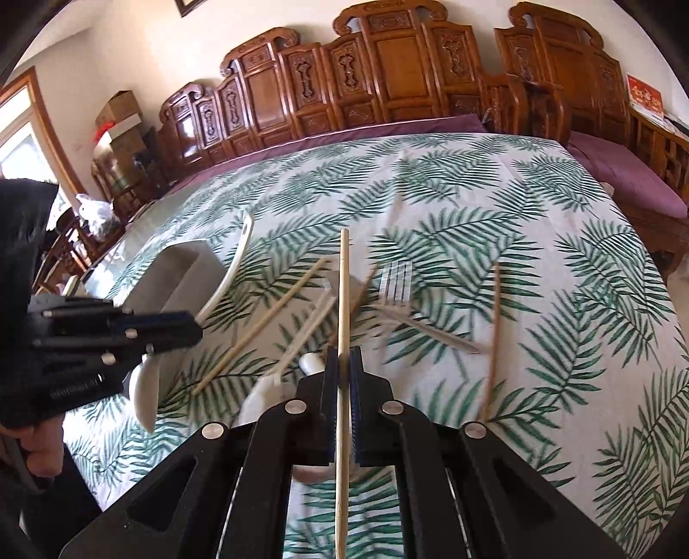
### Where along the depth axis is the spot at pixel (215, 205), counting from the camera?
524 mm

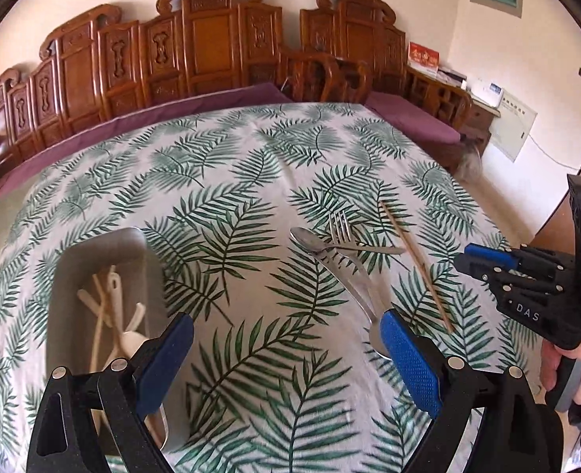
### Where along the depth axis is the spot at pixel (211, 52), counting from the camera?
871 mm

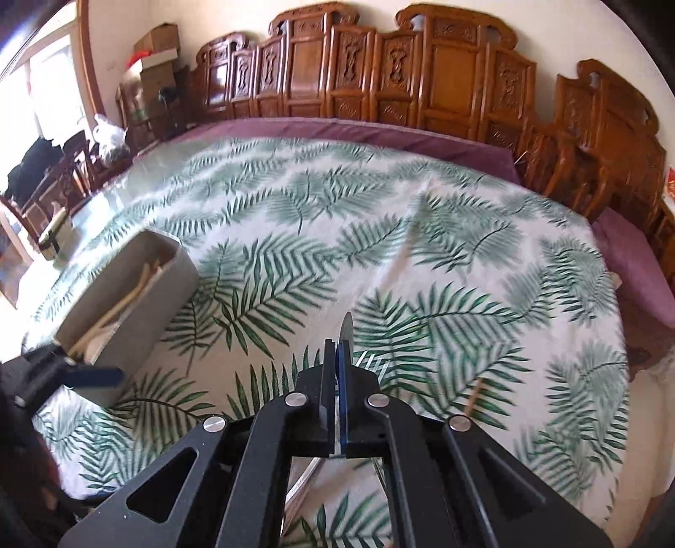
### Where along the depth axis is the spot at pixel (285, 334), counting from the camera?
229 mm

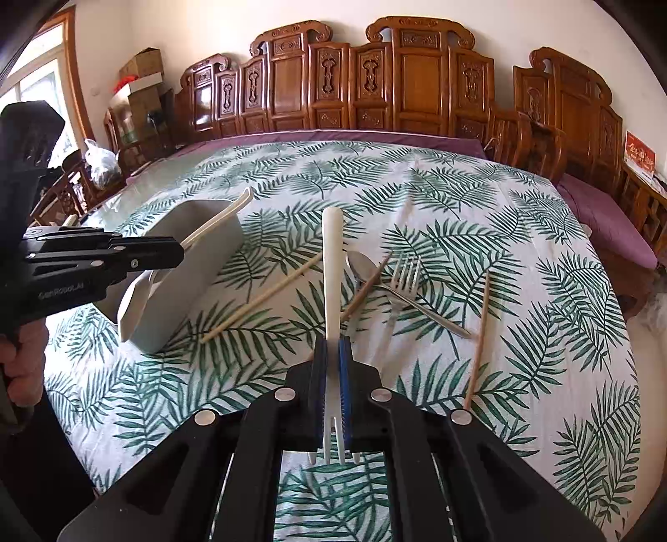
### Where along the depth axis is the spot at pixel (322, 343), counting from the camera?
116 mm

